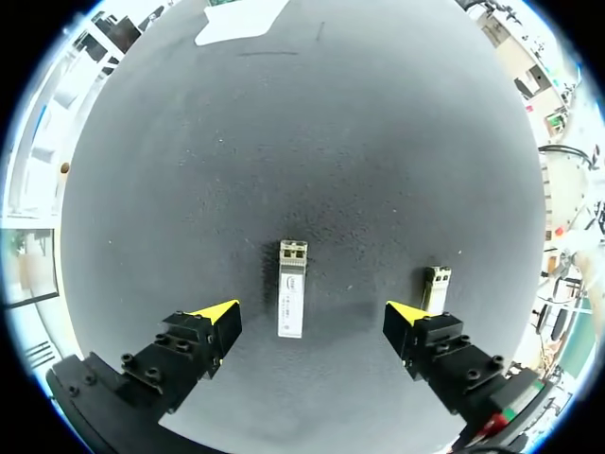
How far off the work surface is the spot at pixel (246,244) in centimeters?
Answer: It's 0.0 cm up.
